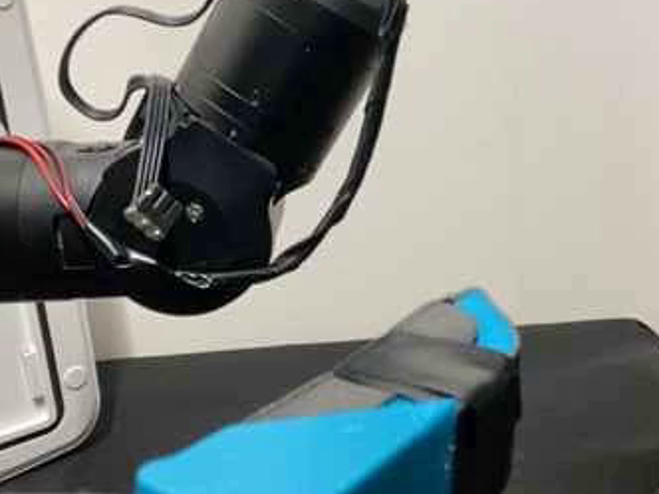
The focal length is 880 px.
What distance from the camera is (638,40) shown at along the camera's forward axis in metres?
0.680

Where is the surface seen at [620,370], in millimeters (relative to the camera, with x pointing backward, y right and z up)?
(-648, 212, -90)

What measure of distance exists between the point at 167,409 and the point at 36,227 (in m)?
0.416

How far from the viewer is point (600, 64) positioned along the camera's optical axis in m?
0.684

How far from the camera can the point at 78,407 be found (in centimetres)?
61.6

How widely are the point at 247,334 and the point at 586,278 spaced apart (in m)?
0.287

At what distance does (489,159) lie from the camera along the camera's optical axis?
0.703 metres

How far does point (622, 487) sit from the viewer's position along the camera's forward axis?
506 mm

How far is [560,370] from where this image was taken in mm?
658

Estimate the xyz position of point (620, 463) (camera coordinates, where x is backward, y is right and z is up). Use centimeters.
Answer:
(-53.1, 17.3, -12.9)

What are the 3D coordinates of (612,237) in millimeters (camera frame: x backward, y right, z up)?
(-726, 232, 8)

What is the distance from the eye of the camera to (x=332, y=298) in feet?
2.419

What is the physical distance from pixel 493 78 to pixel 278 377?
0.288 metres

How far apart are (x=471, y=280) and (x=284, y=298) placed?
0.511ft

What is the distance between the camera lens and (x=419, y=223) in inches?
28.29

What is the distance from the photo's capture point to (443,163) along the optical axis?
0.704 meters

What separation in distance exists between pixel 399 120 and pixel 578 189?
0.157 meters

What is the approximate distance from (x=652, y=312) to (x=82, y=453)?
467mm
